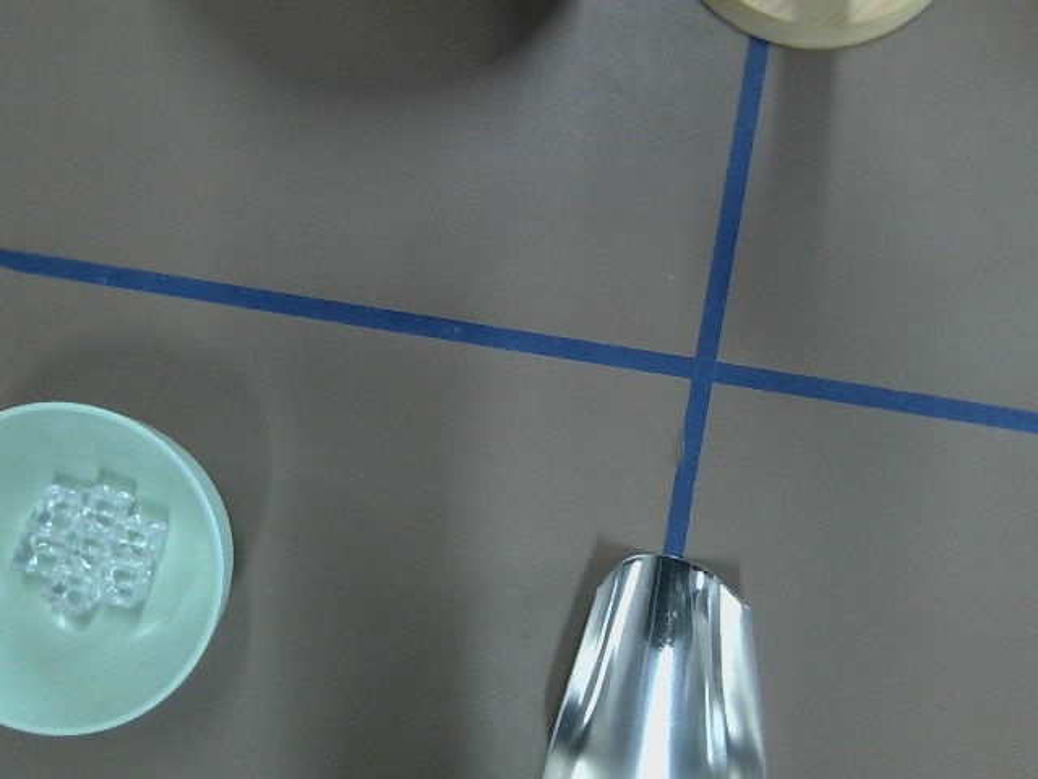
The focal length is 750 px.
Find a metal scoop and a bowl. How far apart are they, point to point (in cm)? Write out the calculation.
Metal scoop: at (660, 705), depth: about 33.5 cm
Bowl: at (85, 674), depth: about 34.0 cm
Offset in the image plane: about 26.1 cm
Depth offset = 34.0 - 33.5 = 0.5 cm
Straight-line distance = sqrt(offset in the image plane^2 + depth offset^2) = sqrt(26.1^2 + 0.5^2) = 26.1 cm
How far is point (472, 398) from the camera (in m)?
0.358
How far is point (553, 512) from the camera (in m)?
0.358
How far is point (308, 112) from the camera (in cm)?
35.7
